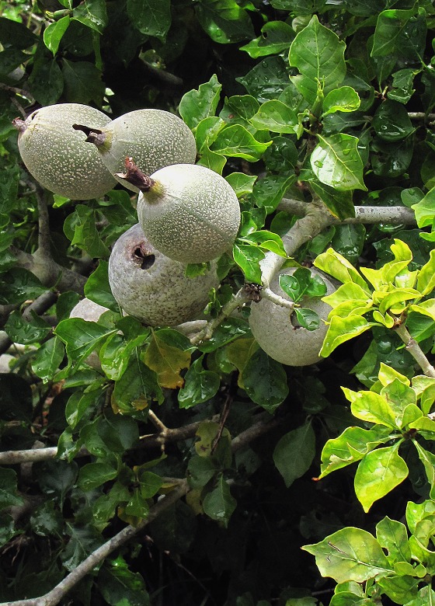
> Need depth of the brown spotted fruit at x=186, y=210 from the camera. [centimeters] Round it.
64 cm.
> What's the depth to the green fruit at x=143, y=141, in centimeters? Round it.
67 cm.
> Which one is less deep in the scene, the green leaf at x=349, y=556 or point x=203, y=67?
The green leaf at x=349, y=556.
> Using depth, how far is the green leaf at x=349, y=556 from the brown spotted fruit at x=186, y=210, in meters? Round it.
0.25 m.
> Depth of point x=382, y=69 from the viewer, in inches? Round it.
33 in.
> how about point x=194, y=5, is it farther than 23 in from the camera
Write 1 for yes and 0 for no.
1
